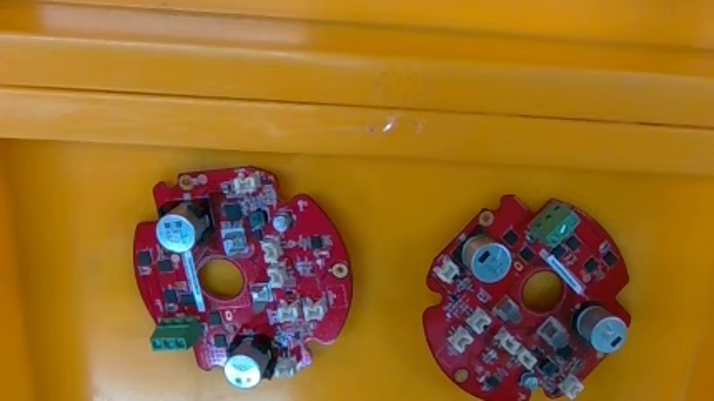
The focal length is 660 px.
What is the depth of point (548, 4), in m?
0.247
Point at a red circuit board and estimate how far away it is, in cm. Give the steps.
Position in the image: (483, 340)
Edge pixels: (461, 385), (588, 216)
Size in pixels = sqrt((588 - 461)**2 + (385 - 216)**2) = 211 px
Real size ~ 9.0 cm
Distance from the camera = focal length * real size / size in pixels = 660 * 9.0 / 211 = 28.2 cm
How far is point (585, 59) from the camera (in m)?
0.229
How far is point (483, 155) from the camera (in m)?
0.198
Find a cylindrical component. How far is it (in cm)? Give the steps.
Position in the image: (599, 328)
Edge pixels: (577, 315), (622, 343)
Size in pixels = sqrt((622 - 577)**2 + (343 - 315)**2) = 53 px
Real size ~ 2.1 cm
Distance from the camera = focal length * real size / size in pixels = 660 * 2.1 / 53 = 26.2 cm
